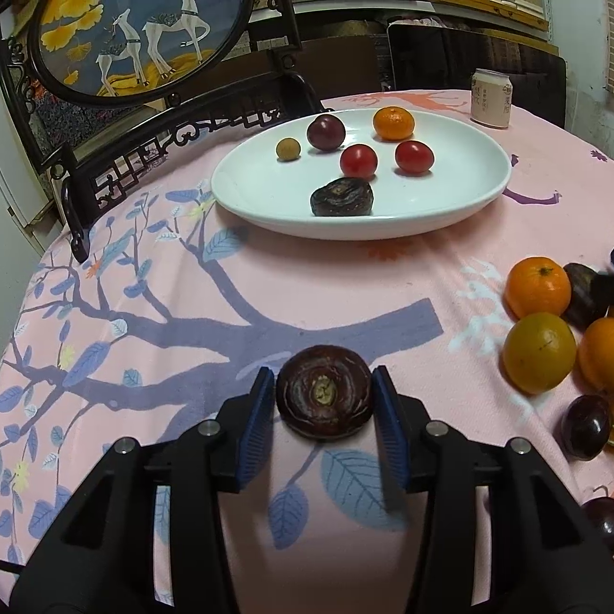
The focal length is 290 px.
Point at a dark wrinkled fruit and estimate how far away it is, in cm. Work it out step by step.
Position in the image: (325, 382)
Edges: (276, 394), (370, 390)
Size in the image = sqrt((370 - 276)**2 + (394 - 390)**2) = 94 px
Real size ~ 3.7 cm
Depth = focal length * real size / size in the image = 290 * 3.7 / 94 = 11.4 cm
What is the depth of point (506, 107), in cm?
29.3
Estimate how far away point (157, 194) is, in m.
0.292
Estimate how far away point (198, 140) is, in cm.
33.7
